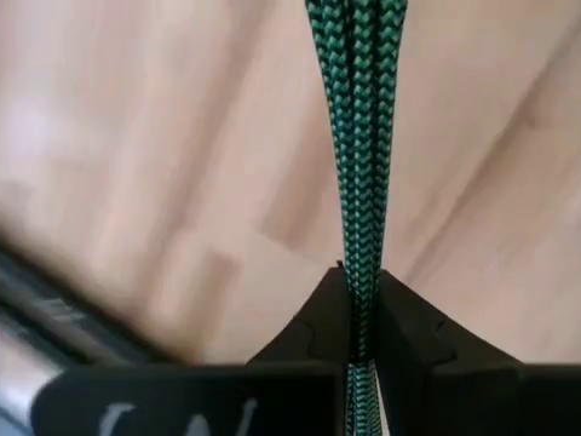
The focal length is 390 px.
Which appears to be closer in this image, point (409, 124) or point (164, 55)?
point (409, 124)

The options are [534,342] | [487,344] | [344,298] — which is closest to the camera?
[487,344]

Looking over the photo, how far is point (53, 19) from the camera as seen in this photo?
0.270 metres

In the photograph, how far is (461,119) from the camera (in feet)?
0.627

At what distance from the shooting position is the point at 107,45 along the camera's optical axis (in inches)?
10.23

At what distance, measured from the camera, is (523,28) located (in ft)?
0.558

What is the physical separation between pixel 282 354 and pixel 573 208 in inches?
7.42

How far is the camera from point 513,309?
20.8 centimetres

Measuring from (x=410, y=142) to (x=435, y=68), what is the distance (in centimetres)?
3.8

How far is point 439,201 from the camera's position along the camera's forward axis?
20.7 cm

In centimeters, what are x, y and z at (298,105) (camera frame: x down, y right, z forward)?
(-6.3, 0.5, 22.2)

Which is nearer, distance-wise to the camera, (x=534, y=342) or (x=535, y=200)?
(x=535, y=200)

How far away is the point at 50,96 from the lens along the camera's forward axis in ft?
0.952

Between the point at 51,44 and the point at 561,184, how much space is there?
32.4cm

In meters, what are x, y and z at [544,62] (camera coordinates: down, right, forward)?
(-0.072, 0.117, 0.170)

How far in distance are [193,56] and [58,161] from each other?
0.143 m

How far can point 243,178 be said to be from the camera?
0.819 feet

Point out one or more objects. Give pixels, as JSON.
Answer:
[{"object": "green cable", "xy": [357, 135]}]
